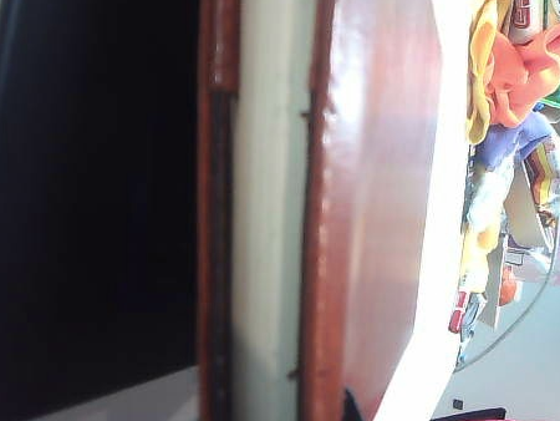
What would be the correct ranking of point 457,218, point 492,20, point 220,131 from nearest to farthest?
point 220,131
point 492,20
point 457,218

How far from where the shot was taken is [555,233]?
966 mm

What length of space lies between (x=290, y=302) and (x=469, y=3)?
0.633m

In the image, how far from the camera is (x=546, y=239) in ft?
3.117

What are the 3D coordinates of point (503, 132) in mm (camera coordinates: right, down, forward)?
(349, -121, 851)

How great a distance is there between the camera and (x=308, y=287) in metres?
0.082

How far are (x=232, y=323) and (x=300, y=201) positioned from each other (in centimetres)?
2.0

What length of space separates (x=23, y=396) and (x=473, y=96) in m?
0.693

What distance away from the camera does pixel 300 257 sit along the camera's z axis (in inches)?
3.21

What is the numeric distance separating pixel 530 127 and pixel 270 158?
88.9 cm

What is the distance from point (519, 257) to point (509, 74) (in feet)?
1.570

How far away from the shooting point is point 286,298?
0.081 metres

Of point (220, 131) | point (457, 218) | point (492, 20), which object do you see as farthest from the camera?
point (457, 218)

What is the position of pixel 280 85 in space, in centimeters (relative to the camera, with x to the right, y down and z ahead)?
(0.0, -1.8, 8.0)

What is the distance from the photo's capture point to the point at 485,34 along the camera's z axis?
0.661m

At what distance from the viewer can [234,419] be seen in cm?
8.2

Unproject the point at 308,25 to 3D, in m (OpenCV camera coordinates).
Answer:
(0.004, -0.026, 0.079)

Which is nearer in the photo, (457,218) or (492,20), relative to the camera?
(492,20)

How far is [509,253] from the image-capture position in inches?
42.56

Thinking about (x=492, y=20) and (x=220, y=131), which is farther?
(x=492, y=20)

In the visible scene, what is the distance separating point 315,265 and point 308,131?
1.9 cm

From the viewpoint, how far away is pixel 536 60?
0.731 m

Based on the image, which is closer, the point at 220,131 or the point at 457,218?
the point at 220,131
